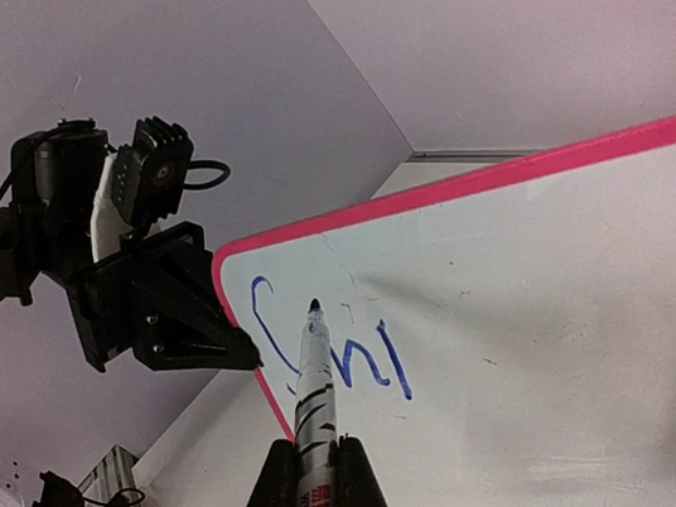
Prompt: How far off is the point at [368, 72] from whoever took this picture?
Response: 28.8 inches

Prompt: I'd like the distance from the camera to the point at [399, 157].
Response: 32.2 inches

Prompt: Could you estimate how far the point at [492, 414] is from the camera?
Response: 5.8 inches

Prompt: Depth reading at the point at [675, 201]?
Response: 3.4 inches

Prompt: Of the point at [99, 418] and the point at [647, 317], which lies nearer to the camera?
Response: The point at [647, 317]

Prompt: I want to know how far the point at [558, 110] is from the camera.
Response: 20.1 inches

